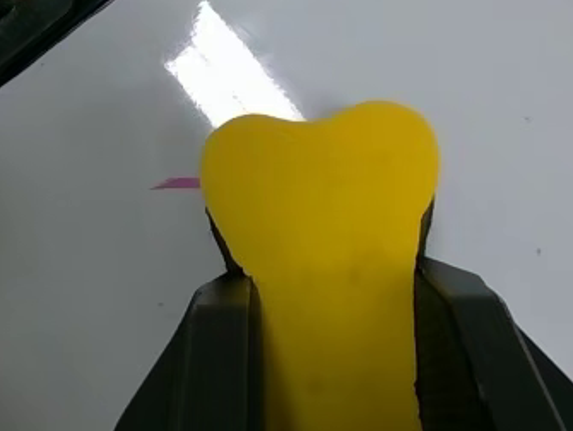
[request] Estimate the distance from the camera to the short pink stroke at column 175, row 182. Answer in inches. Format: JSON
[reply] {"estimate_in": 4.5}
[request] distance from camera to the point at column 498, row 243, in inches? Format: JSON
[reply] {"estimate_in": 4.4}
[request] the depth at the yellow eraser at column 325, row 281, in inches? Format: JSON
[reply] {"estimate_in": 3.7}
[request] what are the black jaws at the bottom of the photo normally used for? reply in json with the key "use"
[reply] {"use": "gripping and holding objects"}
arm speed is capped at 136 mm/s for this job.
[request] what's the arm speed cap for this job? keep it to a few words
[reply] 136 mm/s
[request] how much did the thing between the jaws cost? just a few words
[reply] can't tell from the photo
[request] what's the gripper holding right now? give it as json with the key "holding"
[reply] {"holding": "a yellow object with a two-lobed, rounded end"}
